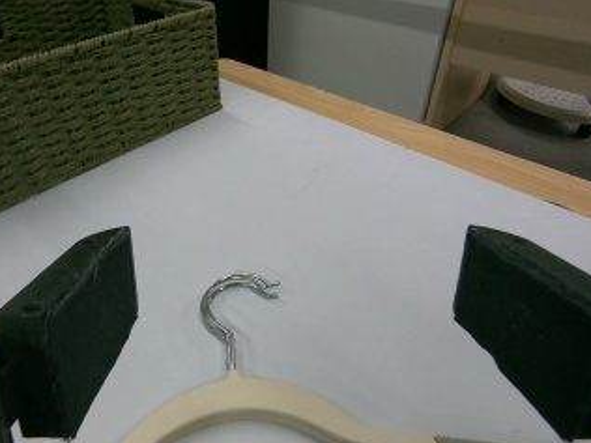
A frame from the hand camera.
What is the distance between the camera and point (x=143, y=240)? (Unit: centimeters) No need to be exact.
roughly 33 centimetres

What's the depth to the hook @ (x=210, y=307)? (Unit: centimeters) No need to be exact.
roughly 28 centimetres

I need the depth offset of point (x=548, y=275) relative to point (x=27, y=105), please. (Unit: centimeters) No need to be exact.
roughly -25 centimetres

